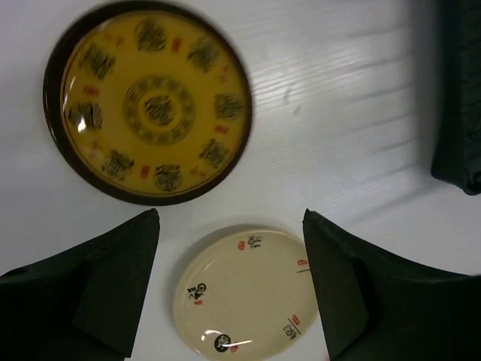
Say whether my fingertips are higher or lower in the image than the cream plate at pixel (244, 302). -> Higher
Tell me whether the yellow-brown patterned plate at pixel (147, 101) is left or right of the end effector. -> Left
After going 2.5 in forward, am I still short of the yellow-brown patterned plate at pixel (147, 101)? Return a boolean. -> True
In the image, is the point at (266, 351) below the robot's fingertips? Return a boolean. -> True
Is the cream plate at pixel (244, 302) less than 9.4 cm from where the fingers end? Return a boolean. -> False
